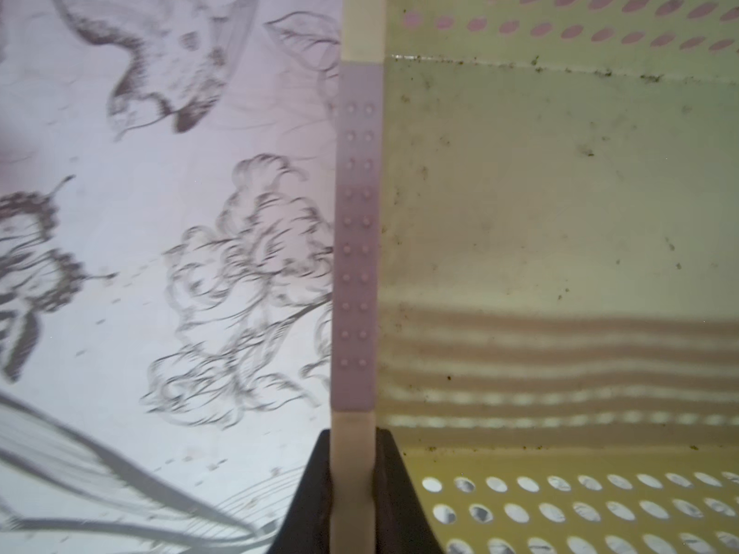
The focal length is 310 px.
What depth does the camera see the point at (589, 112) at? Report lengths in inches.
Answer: 6.2
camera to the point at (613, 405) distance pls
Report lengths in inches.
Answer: 6.5
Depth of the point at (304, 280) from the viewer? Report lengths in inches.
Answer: 6.2
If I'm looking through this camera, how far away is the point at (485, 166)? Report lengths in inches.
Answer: 6.1
